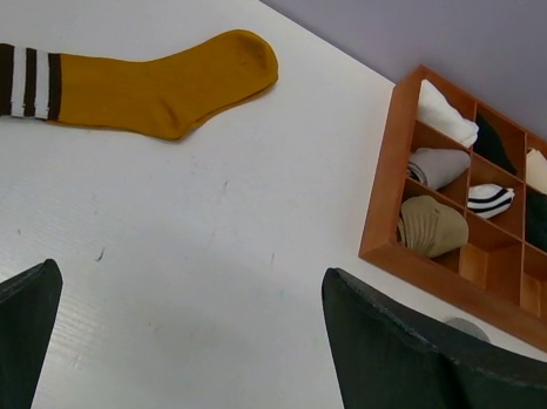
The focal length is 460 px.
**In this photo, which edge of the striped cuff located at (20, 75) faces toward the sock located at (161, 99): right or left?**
Right.

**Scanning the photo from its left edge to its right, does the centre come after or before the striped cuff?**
After.

